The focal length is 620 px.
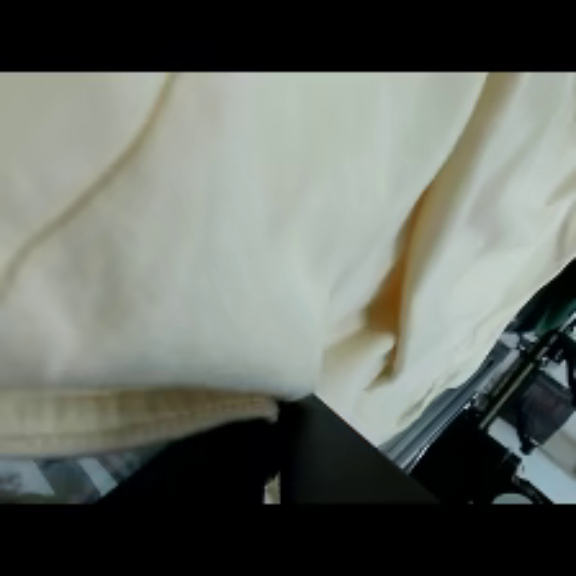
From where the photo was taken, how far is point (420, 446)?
670 millimetres

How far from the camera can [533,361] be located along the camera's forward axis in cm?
288.2

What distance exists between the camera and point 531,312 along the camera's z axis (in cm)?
88.2

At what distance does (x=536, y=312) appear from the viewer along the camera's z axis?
2.920 feet

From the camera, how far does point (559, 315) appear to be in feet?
2.920

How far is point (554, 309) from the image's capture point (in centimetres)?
88.5
